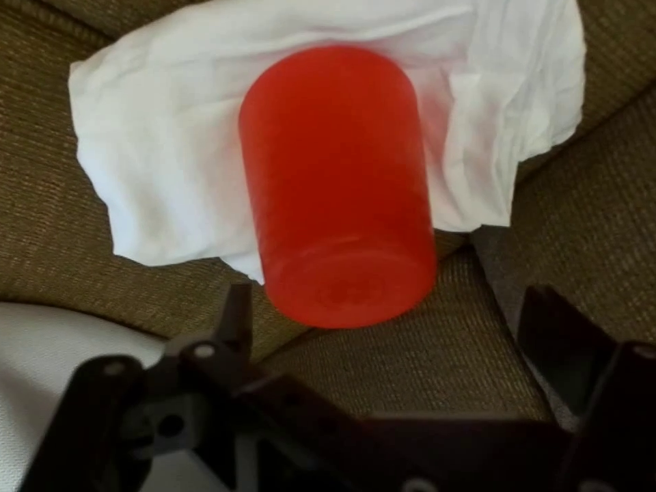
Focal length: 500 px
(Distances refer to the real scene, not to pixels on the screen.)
Pixel (3, 467) lies at a distance from pixel (419, 317) of about 0.260 m.
The estimated distance from pixel (178, 67) to pixel (11, 93) is 0.081 m.
As the crow flies, pixel (603, 385) to pixel (316, 356) is 0.304 m.
Between pixel (3, 467) and pixel (178, 67), the one more in the foreground is pixel (178, 67).
Along the camera's viewing axis, pixel (11, 93) is 0.204 m out.
In this photo, of pixel (419, 317) and pixel (603, 385), the one closer to the camera is pixel (603, 385).
Ranking pixel (87, 262) and pixel (316, 356) by depth, the farther comes out as pixel (316, 356).
